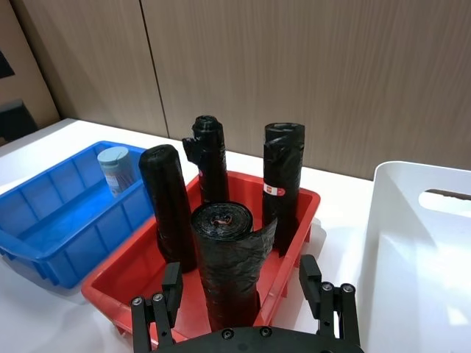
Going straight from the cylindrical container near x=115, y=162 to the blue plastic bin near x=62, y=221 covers 13 centimeters.
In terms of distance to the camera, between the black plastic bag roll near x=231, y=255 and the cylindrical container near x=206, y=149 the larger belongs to the cylindrical container.
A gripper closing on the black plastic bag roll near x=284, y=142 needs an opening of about 4 centimeters.
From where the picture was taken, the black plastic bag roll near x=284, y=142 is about 32 centimeters away.
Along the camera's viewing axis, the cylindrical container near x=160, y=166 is 28 centimeters out.
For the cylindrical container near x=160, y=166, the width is 4 centimeters.
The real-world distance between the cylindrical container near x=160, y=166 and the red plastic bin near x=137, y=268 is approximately 13 centimeters.
